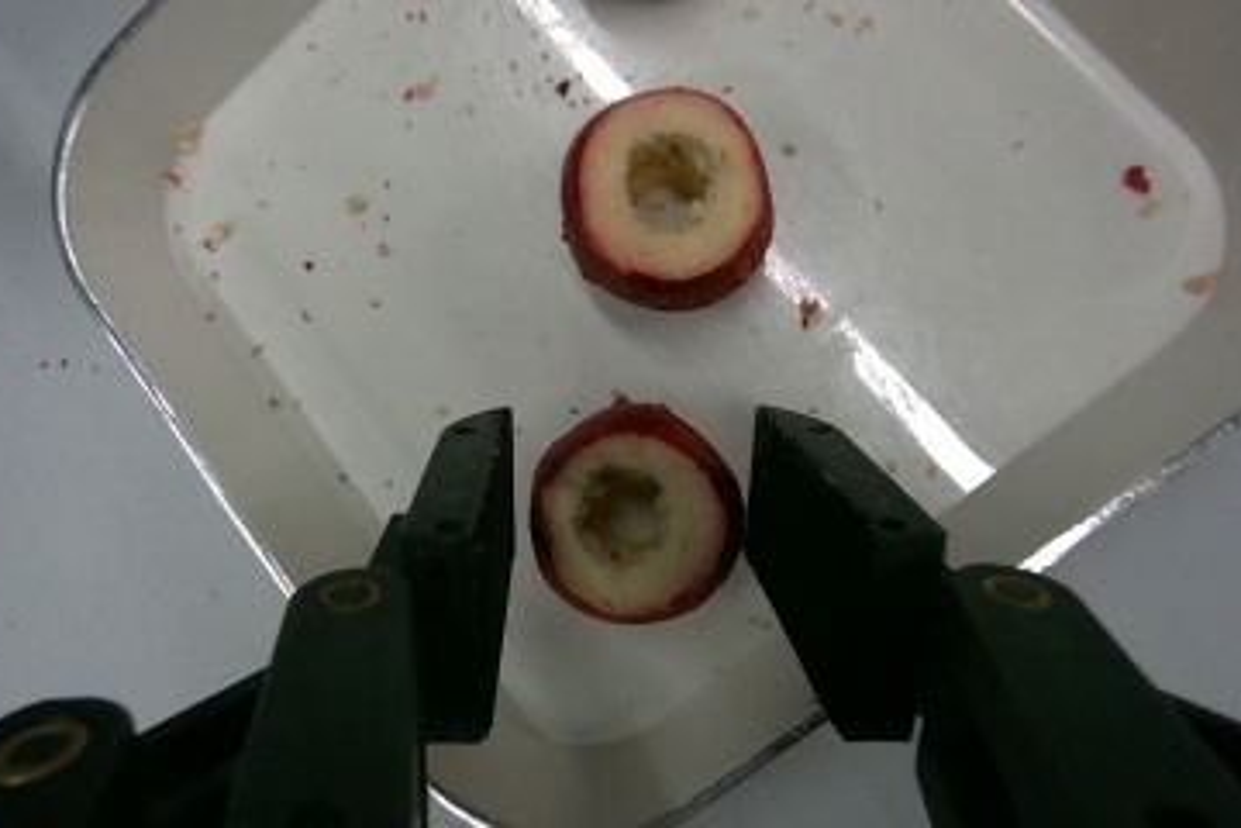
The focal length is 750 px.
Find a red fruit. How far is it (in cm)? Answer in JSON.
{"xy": [663, 188], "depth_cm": 10.4}
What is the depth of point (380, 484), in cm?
12.9
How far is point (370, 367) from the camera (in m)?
0.130
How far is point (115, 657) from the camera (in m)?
0.144
